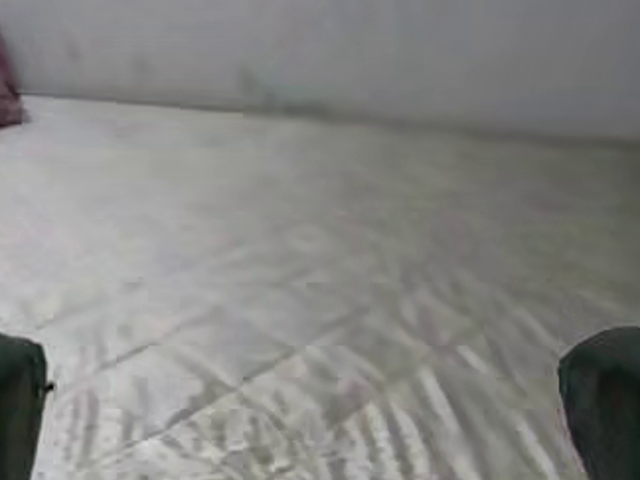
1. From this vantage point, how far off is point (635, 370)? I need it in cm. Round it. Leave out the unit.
9
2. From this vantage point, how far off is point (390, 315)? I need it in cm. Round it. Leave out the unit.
86
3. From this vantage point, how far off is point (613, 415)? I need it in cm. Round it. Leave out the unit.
9
